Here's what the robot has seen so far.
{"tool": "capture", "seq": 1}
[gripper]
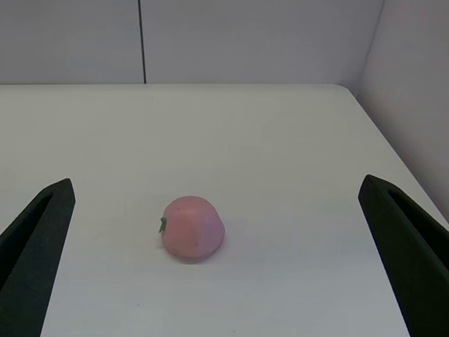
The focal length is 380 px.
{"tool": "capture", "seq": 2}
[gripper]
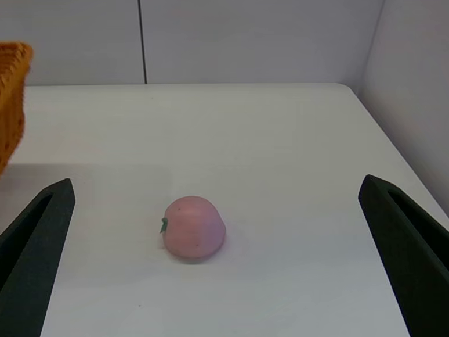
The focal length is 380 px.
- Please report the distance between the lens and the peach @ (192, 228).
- around 33.9 cm
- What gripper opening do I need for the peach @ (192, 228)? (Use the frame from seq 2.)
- around 6.1 cm
